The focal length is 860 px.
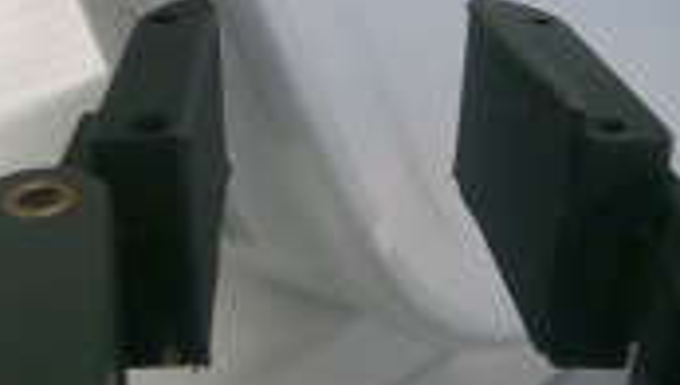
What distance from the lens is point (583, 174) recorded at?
7.7 cm

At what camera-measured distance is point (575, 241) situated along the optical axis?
8.0 cm

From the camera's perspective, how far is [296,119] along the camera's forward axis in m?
0.111

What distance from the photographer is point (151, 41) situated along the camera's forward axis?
0.306ft

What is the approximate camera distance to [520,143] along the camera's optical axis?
8.8 cm

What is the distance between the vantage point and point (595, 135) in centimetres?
7.6

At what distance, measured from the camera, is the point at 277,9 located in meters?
0.107

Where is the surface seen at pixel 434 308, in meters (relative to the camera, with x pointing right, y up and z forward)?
(0.013, -0.016, 0.122)

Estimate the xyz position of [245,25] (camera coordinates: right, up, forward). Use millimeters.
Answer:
(-12, 22, 109)

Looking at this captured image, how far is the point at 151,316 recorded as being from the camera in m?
0.081

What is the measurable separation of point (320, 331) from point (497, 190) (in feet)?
0.240

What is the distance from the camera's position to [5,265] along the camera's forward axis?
0.063m

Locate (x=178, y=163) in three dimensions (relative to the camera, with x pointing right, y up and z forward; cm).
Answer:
(-1.5, 0.3, 7.7)
